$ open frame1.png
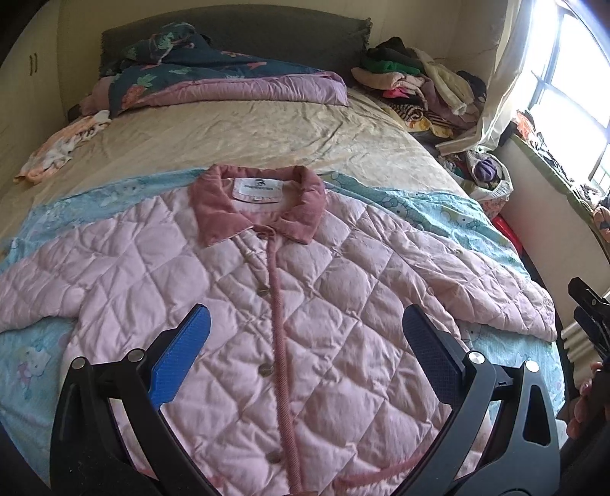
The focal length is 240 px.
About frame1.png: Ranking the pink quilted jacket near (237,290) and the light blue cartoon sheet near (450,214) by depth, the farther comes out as the light blue cartoon sheet.
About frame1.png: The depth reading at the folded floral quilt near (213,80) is 806 millimeters.
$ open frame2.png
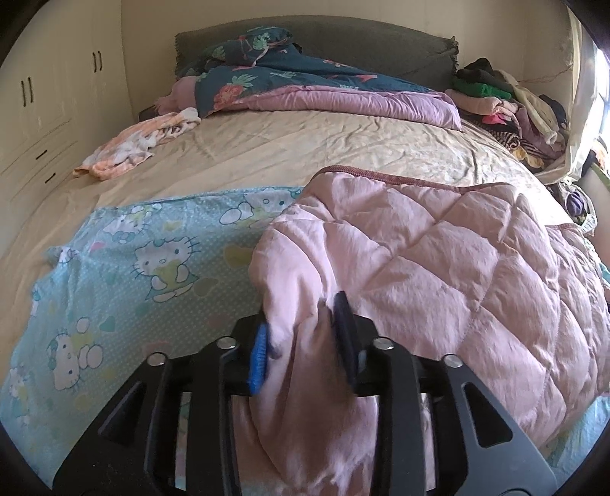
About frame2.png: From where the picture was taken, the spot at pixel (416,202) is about 210 millimeters away.
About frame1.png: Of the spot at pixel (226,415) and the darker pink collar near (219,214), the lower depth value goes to the spot at pixel (226,415).
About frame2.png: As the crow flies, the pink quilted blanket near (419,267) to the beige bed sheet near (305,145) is 455 millimeters.
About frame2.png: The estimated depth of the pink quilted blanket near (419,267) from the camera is 160 millimeters.
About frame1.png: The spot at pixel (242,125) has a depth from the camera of 688 millimeters.
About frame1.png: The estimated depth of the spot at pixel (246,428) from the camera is 178 millimeters.
